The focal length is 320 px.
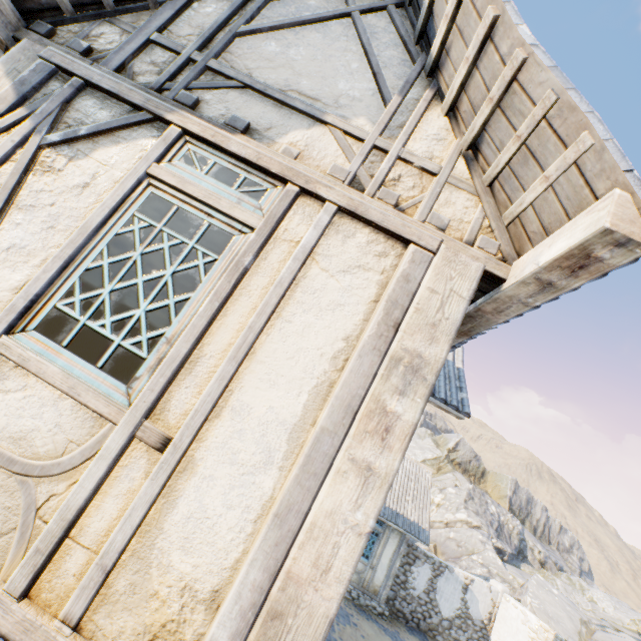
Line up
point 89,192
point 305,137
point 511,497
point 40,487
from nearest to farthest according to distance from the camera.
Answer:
point 40,487
point 89,192
point 305,137
point 511,497

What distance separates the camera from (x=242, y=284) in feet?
6.86

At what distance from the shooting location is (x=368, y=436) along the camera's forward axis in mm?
1865

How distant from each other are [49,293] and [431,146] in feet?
9.75

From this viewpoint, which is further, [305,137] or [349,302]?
[305,137]

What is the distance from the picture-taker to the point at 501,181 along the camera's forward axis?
2389 millimetres

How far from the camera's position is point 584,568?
1373 inches

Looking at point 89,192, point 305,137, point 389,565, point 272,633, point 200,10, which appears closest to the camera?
point 272,633

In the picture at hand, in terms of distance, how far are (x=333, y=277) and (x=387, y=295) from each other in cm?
37

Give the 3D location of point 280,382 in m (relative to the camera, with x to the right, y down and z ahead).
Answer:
(-0.24, 0.37, 1.93)

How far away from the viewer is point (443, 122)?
2725mm

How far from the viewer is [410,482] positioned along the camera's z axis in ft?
53.5

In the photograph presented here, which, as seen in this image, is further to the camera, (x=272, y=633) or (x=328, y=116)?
(x=328, y=116)

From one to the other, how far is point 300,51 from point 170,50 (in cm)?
113

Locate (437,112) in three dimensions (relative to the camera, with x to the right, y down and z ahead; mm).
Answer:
(1003, -1786, 2754)

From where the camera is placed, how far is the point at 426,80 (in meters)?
2.86

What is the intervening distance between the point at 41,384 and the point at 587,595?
33508mm

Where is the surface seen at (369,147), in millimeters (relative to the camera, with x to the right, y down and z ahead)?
(388, -1379, 2559)

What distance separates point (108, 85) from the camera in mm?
2443

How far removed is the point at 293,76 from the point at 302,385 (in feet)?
8.71

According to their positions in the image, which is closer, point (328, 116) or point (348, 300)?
point (348, 300)

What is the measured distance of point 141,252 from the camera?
6.95 feet

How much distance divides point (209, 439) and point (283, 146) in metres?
2.22
